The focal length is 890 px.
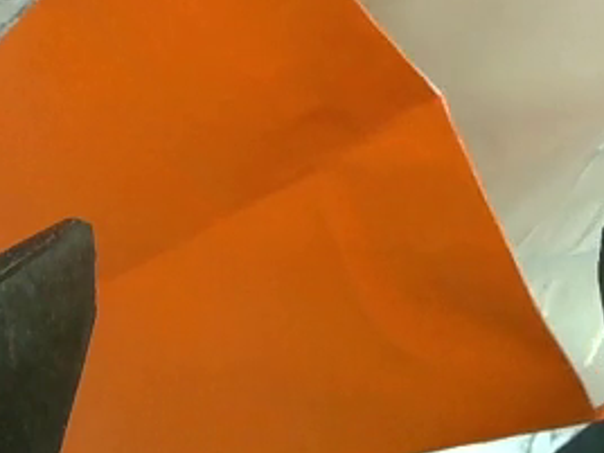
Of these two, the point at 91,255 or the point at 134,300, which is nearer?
the point at 91,255

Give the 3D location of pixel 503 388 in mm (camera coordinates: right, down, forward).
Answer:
(34, 27, 148)

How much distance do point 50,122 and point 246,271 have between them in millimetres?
50

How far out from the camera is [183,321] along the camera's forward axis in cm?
18.8

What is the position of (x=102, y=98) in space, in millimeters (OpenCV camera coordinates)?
(-37, -24, 169)

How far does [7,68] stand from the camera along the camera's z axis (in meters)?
0.180

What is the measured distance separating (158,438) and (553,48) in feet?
0.647

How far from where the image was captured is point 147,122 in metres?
0.166

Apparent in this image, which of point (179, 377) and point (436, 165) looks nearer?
point (436, 165)

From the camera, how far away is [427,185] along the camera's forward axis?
139 millimetres

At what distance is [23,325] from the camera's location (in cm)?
12.5

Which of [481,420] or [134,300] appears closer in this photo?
[481,420]

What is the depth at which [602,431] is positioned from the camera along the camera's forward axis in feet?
1.954

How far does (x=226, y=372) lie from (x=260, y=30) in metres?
0.077

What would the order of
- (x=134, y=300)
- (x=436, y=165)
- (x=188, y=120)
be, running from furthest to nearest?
(x=134, y=300)
(x=188, y=120)
(x=436, y=165)

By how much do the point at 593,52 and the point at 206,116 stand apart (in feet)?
0.655

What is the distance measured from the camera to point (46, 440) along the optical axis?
13.5cm

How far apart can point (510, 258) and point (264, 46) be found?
0.052 meters

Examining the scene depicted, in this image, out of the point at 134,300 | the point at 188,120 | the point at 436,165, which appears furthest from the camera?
the point at 134,300

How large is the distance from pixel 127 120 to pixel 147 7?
0.024 m

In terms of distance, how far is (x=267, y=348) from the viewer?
177 millimetres

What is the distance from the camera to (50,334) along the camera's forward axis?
0.135 metres

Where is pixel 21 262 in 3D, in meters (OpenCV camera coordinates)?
(-0.039, 0.005, 0.128)
